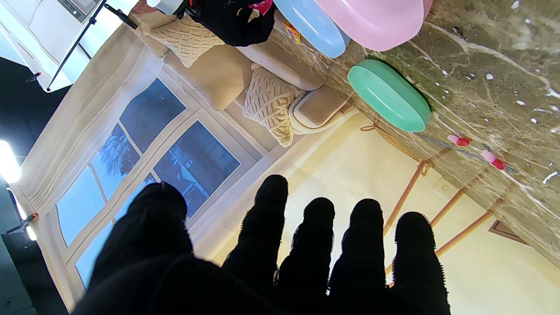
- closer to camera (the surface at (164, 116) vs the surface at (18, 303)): The surface at (164, 116)
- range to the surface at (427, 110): 29.8 centimetres
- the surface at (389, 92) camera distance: 30.8 centimetres
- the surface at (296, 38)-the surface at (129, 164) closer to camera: The surface at (296, 38)
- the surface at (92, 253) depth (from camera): 74.5 centimetres
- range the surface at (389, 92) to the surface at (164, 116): 72.6 centimetres
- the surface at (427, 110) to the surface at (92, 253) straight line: 96.9 centimetres
